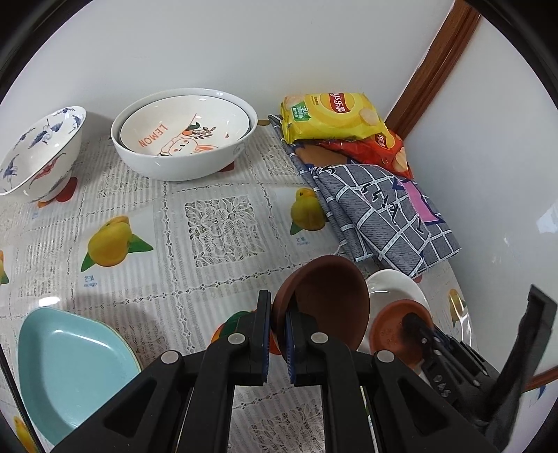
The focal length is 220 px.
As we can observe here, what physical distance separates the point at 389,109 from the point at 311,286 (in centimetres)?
58.3

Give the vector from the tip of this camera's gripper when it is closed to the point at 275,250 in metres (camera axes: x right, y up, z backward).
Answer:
(0.000, 0.026, -0.109)

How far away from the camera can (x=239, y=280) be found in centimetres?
21.1

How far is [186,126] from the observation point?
0.285 metres

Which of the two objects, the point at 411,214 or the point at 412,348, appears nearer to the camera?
the point at 412,348

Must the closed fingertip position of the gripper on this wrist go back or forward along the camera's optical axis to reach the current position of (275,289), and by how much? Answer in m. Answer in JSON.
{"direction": "forward", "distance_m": 0.087}

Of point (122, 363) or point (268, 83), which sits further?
point (268, 83)

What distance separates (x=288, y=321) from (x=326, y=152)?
1.125ft

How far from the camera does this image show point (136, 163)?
182 mm

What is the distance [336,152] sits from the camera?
37.0 centimetres

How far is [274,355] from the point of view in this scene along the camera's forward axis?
0.184 meters

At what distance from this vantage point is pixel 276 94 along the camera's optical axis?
341 millimetres

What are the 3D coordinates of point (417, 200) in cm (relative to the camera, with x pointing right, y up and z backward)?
(26.1, 7.8, -32.5)

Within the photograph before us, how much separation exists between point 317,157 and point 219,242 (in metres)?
0.222

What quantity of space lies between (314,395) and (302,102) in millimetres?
409

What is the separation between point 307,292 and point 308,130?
0.897ft

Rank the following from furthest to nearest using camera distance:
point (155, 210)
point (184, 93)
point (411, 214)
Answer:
point (411, 214) > point (184, 93) > point (155, 210)

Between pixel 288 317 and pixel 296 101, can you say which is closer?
pixel 288 317

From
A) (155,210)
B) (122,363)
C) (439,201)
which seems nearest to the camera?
(122,363)

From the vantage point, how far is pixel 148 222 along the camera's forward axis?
0.205 m

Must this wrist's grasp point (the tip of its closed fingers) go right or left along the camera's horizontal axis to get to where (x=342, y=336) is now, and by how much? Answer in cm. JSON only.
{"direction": "right", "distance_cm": 4.4}

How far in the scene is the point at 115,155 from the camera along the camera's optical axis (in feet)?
0.791

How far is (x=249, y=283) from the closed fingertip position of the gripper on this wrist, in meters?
0.086

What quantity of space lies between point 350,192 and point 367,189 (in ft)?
0.191

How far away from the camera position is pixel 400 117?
436 mm

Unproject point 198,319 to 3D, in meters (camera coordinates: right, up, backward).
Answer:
(-0.071, -0.070, -0.180)

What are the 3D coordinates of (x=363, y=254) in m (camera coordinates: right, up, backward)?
(0.107, -0.015, -0.246)
